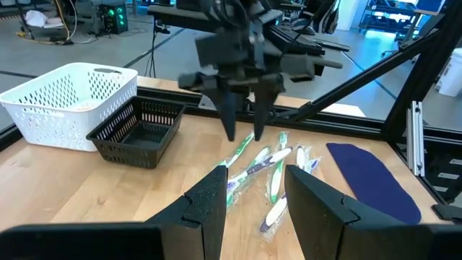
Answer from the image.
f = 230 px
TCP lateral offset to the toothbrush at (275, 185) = 0.056 m right
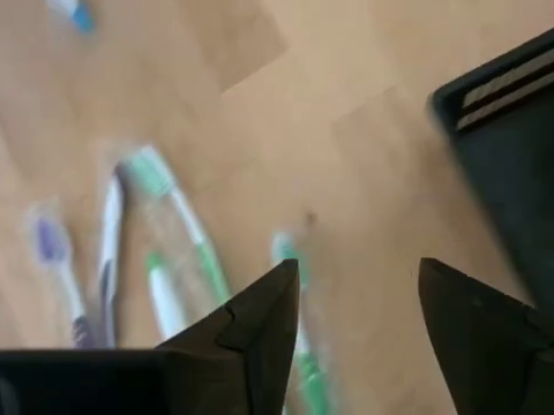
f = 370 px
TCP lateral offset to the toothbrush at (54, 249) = 0.174 m left
